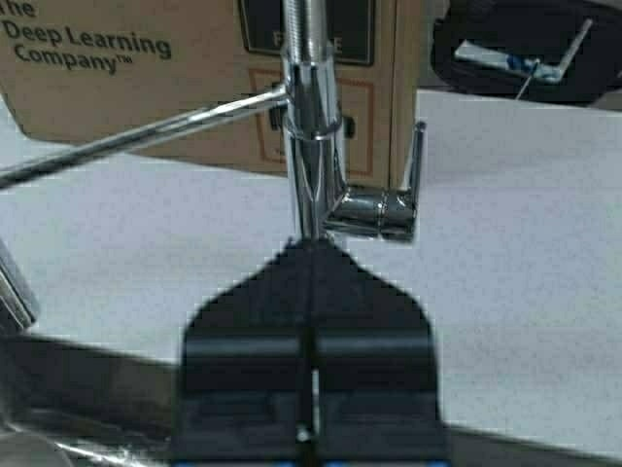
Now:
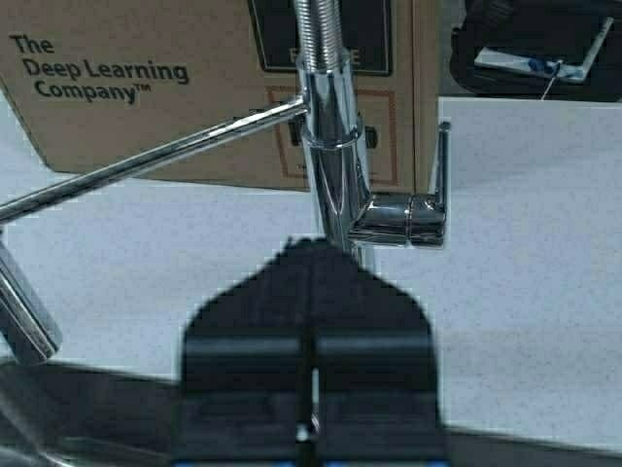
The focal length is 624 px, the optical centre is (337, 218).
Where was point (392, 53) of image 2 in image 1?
[375, 47]
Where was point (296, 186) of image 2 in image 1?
[273, 170]
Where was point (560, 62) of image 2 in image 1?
[537, 62]
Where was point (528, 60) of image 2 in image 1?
[506, 57]
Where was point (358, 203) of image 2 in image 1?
[333, 195]
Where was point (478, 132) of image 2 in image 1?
[454, 129]
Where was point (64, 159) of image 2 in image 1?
[41, 127]
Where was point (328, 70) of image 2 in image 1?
[312, 62]
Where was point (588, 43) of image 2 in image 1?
[565, 43]
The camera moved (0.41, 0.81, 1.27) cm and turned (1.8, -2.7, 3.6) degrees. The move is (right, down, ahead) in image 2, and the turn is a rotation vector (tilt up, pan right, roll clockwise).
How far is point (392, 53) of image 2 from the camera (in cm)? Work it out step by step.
In image 1: (375, 47)
Lens distortion: small
With the camera's turn undone = (375, 47) rotated by (-1.8, 2.7, -3.6) degrees = (394, 64)
Parallax in y = 64 - 53 = 11 px
Pixels from centre = 64 - 218 = -154 px
Depth = (focal length * move down - pixels from centre * move ahead) / parallax = (624 * 0.81 - (-154) * 1.27) / 11 = (505.44 - (-195.58)) / 11 = 701.02 / 11 = 63.7 cm
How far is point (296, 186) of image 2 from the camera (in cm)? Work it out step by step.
In image 1: (273, 170)
Lens distortion: small
With the camera's turn undone = (273, 170) rotated by (-1.8, 2.7, -3.6) degrees = (300, 193)
Parallax in y = 193 - 186 = 7 px, too small to triangulate
Depth by eye ≈ 79.0 cm
